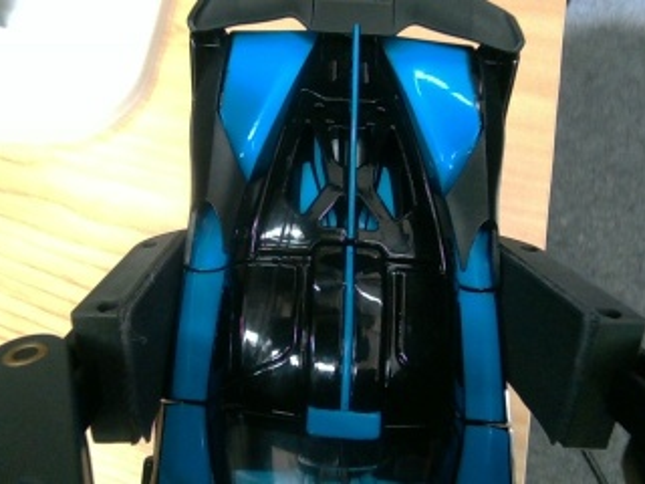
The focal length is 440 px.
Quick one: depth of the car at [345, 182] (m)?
The depth is 0.090 m.
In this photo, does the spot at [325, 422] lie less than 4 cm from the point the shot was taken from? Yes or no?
No.
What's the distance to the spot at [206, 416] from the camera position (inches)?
Estimated at 3.0 in.
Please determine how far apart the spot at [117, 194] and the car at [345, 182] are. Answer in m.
Straight line: 0.137 m.
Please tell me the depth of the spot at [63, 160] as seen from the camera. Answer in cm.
Roughly 19.3 cm.
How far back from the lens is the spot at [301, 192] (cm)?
The spot at [301, 192] sits about 9.0 cm away.
